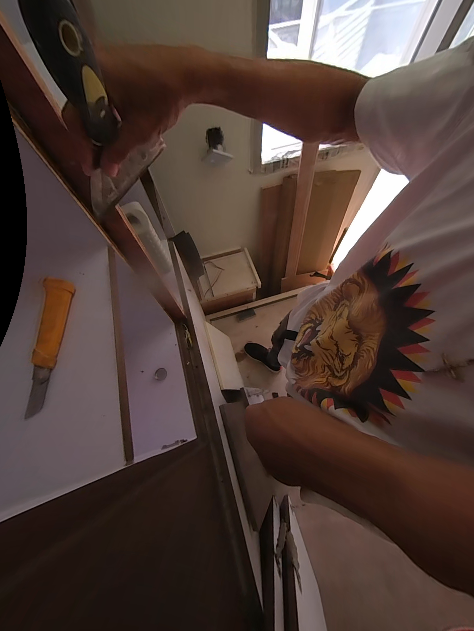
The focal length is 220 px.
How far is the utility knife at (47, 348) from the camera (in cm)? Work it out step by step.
Edge pixels: (56, 278), (34, 416)
Physical span parallel to the image plane: about 18.5 cm
Apparent span = sqrt((56 - 34)^2 + (416 - 278)^2) = 140 px
Distance = focal length * physical span / apparent span = 220 * 18.5 / 140 = 29.1 cm
